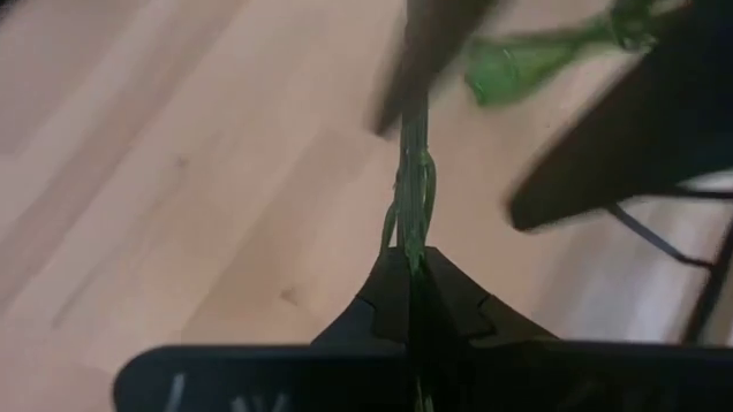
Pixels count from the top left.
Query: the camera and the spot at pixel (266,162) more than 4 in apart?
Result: yes
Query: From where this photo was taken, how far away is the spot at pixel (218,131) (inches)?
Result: about 10.4 in
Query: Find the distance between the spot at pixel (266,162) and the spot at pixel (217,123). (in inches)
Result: about 1.7 in
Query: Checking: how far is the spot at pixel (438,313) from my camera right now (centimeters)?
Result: about 7.0 cm
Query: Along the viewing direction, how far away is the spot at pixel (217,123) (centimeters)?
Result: about 26.2 cm
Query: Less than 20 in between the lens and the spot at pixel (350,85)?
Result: yes
